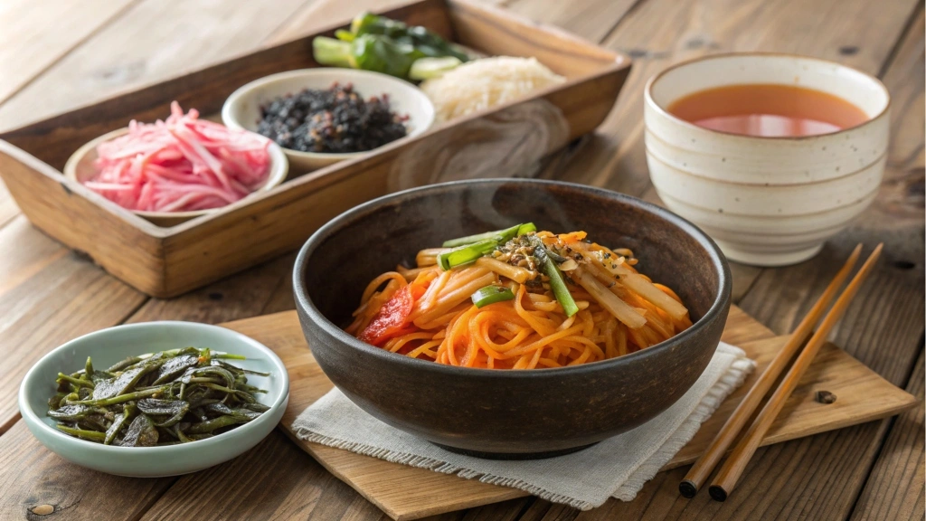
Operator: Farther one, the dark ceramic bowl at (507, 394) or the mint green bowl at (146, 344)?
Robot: The mint green bowl.
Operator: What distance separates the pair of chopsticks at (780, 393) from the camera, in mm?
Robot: Roughly 630 millimeters.
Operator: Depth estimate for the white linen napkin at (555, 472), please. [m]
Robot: Roughly 0.584 meters.
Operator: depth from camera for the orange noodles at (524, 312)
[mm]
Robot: Roughly 581 millimeters.
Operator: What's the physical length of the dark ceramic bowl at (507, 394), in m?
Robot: Roughly 0.167 meters.
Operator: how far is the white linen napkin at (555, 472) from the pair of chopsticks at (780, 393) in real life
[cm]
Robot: Roughly 11.5 centimeters.
